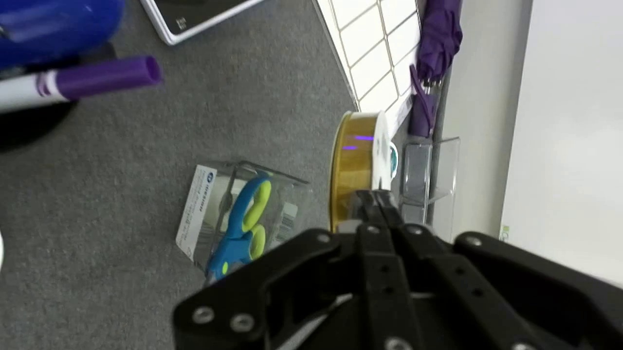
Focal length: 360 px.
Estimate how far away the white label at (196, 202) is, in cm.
34.8
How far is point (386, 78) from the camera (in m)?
0.559
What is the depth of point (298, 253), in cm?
11.2
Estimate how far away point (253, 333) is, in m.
0.086
